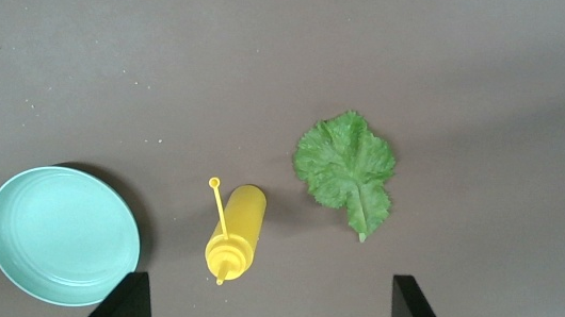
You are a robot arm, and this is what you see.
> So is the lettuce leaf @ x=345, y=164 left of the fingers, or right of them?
Right
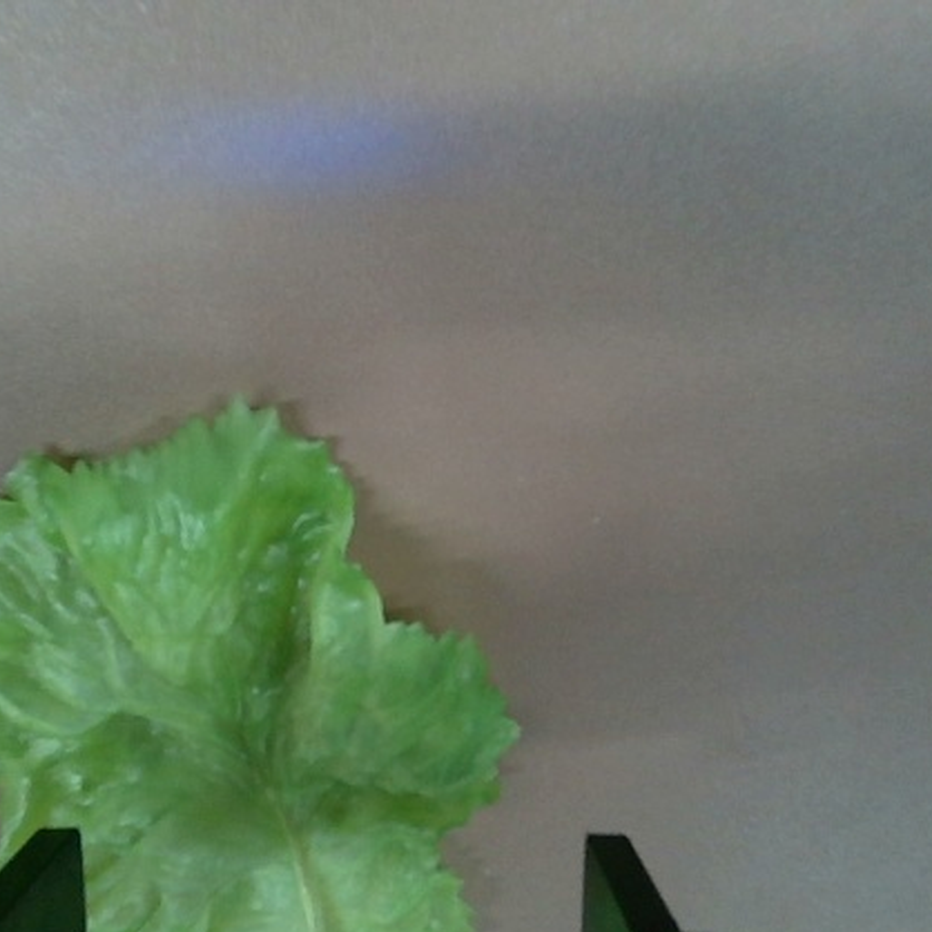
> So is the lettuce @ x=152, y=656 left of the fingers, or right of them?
Left
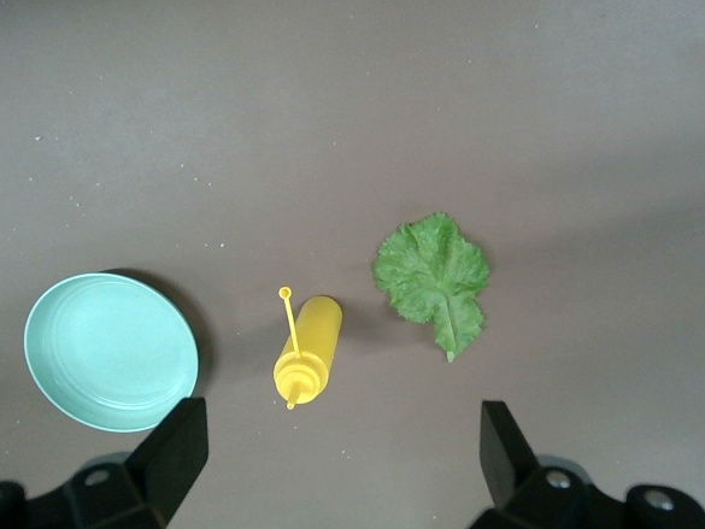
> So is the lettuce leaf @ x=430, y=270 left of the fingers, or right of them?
Right
